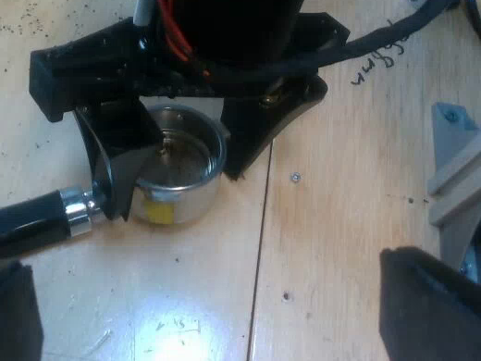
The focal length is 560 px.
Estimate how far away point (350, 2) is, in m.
0.40
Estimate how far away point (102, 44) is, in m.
0.22
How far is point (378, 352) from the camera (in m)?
0.29
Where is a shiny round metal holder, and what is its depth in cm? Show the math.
Location: (199, 192)
Endpoints: (171, 224), (191, 108)
Span in the image = √((191 - 171)² + (224 - 108)²) = 118 px
True span ≈ 6.3 cm
Distance from the camera = focal length × true span / span in the image = 560 × 6.3 / 118 = 29.9 cm
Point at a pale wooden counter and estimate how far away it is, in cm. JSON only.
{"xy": [334, 205], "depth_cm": 32.5}
